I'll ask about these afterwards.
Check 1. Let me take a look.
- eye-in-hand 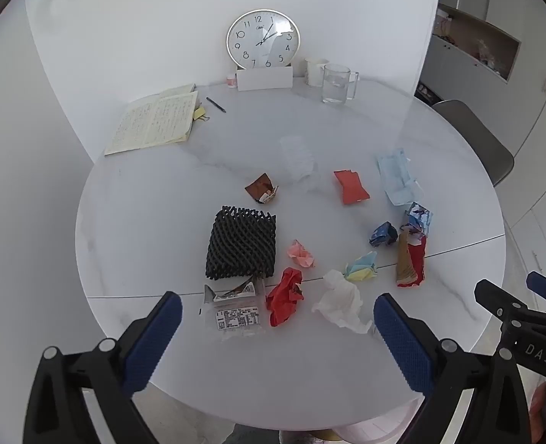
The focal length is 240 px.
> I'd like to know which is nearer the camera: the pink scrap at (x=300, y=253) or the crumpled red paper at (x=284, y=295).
The crumpled red paper.
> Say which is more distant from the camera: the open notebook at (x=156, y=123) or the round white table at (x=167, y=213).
The open notebook.
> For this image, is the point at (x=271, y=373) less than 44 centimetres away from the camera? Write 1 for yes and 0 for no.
1
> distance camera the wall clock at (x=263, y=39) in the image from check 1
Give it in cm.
63.7 centimetres.
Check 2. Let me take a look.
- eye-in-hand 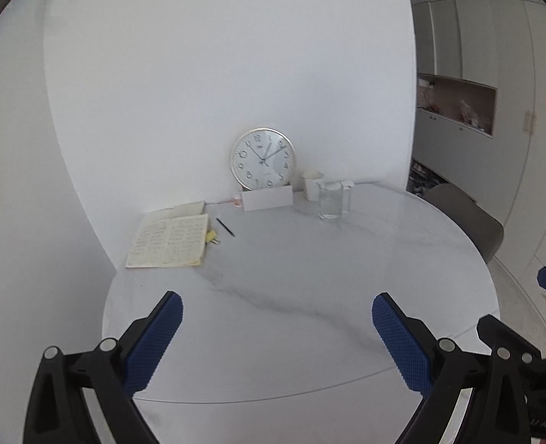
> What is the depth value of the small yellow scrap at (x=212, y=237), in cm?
78.4 centimetres.
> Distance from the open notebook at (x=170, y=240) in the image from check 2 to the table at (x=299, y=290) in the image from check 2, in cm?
46.6 centimetres.
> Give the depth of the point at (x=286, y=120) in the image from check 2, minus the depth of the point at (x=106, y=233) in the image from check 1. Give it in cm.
43.2 centimetres.
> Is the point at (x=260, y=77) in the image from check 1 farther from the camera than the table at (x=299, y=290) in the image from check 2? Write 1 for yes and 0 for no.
1
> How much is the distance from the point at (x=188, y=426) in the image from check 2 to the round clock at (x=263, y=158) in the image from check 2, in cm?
87.3 centimetres.
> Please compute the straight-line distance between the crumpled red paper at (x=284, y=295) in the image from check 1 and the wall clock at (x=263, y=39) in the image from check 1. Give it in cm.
80.7 centimetres.
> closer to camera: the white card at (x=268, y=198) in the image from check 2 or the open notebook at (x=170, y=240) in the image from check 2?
The open notebook.
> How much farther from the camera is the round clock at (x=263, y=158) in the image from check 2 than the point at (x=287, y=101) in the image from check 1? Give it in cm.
20.4 centimetres.
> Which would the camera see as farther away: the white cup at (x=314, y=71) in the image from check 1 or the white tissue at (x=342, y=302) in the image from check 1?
The white cup.
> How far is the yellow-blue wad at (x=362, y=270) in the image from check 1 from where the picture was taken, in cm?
34.9 centimetres.
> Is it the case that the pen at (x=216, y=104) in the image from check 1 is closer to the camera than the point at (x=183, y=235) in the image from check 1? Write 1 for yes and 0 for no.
0
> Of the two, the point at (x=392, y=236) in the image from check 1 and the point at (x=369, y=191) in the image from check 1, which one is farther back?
The point at (x=369, y=191) in the image from check 1.
